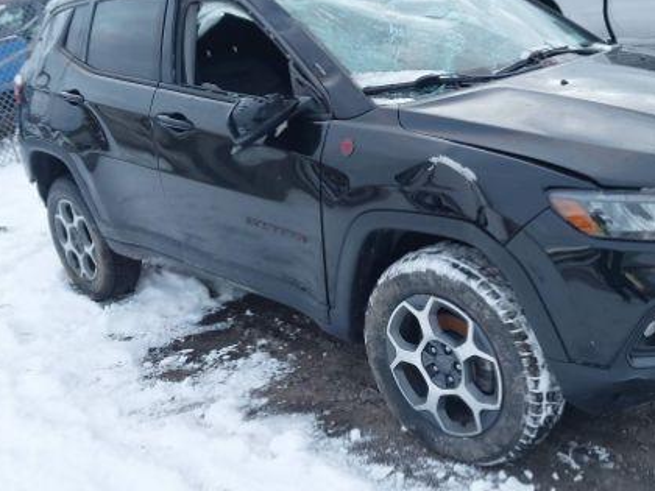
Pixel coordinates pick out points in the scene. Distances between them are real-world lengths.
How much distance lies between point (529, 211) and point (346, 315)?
0.97 metres

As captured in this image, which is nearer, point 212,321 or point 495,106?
point 495,106

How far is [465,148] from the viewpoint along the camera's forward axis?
257 cm

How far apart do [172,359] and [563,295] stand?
2.31 m

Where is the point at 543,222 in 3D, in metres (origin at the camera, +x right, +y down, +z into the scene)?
(0.64, -0.07, 2.38)

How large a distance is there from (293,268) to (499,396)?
1.04 m

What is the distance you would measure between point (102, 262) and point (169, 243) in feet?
2.81

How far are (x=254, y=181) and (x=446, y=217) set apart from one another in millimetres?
995

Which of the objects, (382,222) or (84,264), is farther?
(84,264)

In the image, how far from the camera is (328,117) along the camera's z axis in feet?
9.81

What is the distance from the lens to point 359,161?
2858mm

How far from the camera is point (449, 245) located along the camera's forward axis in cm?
274

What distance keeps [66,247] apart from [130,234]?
0.92 meters

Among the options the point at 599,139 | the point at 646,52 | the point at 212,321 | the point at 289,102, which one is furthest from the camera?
the point at 212,321

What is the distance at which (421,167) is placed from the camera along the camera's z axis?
8.74 feet

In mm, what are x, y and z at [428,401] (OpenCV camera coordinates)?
(362, 559, 2936)

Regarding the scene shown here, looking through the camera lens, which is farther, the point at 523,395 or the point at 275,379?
the point at 275,379

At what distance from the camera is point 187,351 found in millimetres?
4194

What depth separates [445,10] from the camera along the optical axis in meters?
3.62

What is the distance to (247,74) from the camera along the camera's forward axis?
3.55 metres

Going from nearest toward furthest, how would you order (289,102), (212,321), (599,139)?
(599,139) → (289,102) → (212,321)

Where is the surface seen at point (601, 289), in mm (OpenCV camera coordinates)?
(794, 128, 2328)

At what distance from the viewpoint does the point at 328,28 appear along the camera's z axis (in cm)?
323
